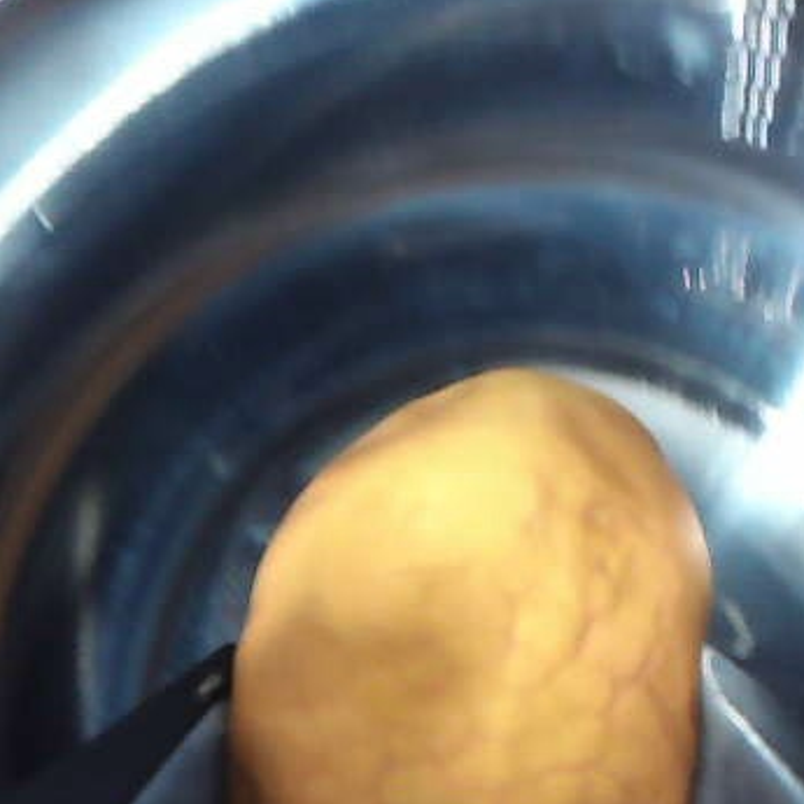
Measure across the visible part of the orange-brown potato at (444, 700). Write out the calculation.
Physical size ≈ 4.8 cm
Opposite edges: (234, 700), (693, 700)
Size in the image = 693 - 234 = 459 px
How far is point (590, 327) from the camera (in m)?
0.176
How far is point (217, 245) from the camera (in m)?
0.164
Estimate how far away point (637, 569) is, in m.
0.108
